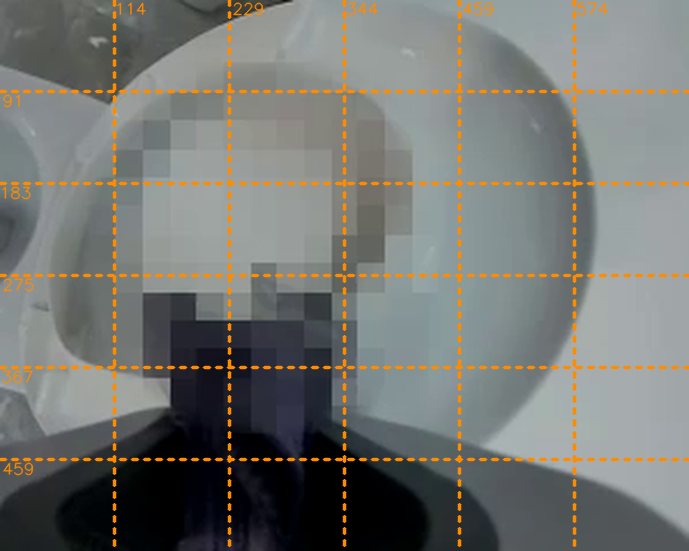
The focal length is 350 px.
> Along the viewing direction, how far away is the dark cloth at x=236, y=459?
I'd estimate 3.3 in.
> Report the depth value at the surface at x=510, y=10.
18.7 in, roughly.
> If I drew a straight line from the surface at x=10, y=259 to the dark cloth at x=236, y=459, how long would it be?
Roughly 23.1 in in a straight line.
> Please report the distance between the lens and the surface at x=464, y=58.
Depth: 6.0 in.
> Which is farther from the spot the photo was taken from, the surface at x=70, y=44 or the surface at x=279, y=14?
The surface at x=70, y=44.
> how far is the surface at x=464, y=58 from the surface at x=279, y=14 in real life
Roughly 4.8 in.
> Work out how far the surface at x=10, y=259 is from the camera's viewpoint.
Roughly 15.4 in from the viewpoint.
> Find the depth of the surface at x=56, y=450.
The camera is 2.3 in from the surface at x=56, y=450.
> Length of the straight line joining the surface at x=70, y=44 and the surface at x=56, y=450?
It's about 39.7 in.
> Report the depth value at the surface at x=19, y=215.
The surface at x=19, y=215 sits about 16.2 in away.
